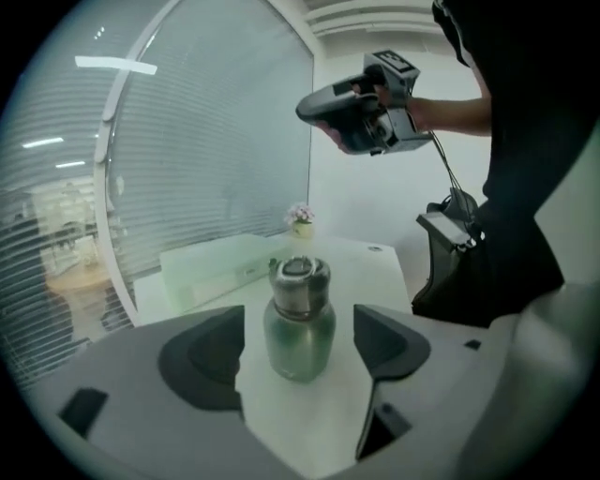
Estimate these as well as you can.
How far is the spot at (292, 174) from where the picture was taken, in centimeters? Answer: Approximately 80.4cm.
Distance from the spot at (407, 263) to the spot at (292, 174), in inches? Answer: The distance is about 36.1in.
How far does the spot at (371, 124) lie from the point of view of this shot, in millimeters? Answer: I'd say 163mm.
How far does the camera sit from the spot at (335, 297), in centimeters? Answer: Approximately 26.8cm.
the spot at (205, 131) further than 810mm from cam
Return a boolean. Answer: false
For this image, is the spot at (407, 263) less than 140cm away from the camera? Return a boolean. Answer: true
